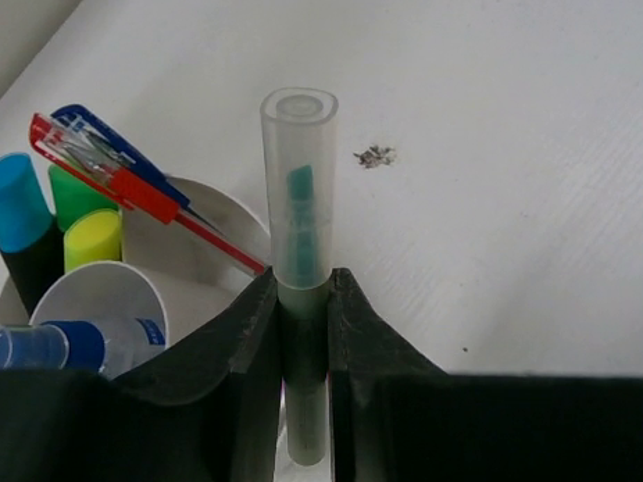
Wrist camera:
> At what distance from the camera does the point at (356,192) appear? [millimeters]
The camera is 313 mm from the point at (356,192).
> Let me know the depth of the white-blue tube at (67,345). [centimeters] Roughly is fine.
Its depth is about 19 cm.
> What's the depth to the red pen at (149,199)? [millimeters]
Estimated at 225 mm.
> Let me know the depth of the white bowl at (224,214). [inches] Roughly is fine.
Close to 9 in.
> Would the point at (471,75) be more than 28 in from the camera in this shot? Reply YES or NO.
NO
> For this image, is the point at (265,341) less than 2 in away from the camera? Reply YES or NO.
NO
